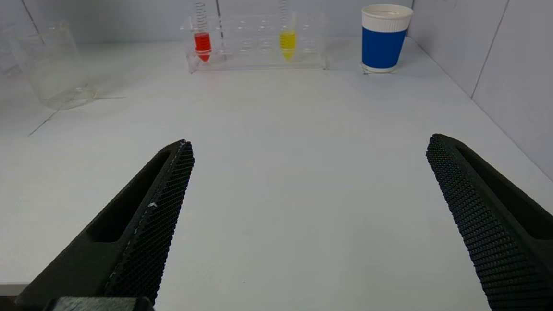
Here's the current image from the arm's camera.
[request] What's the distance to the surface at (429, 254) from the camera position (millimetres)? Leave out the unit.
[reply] 245
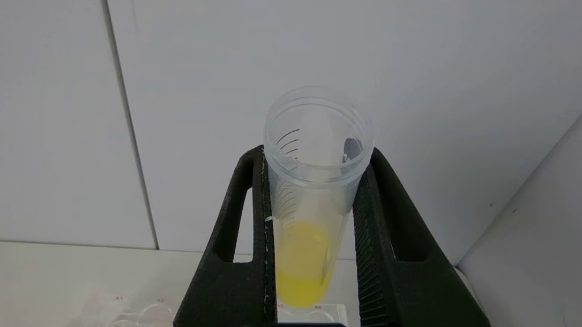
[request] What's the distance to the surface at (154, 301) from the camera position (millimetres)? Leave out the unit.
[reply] 384
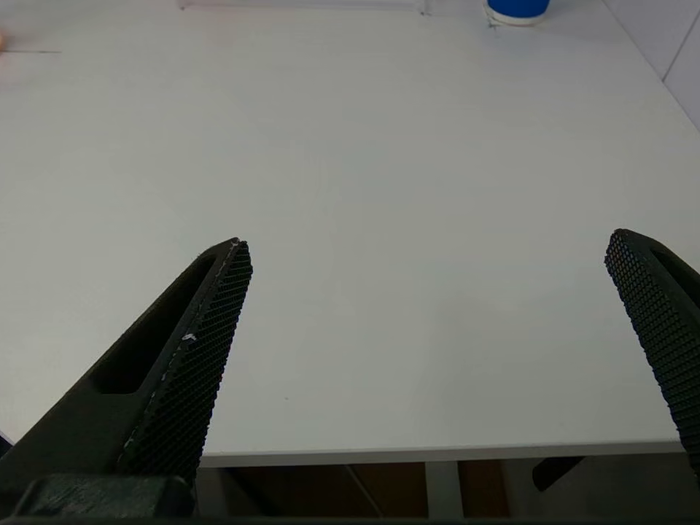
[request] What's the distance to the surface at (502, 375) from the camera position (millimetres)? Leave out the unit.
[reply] 223
